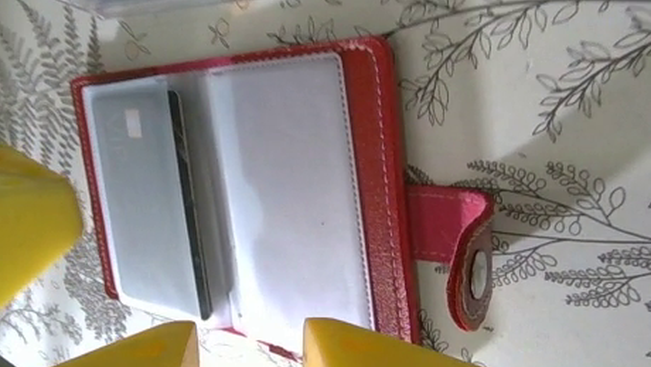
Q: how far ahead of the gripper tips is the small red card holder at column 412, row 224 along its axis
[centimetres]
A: The approach depth from the fingertips to the small red card holder at column 412, row 224 is about 5.7 cm.
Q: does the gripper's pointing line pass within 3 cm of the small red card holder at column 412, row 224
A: no
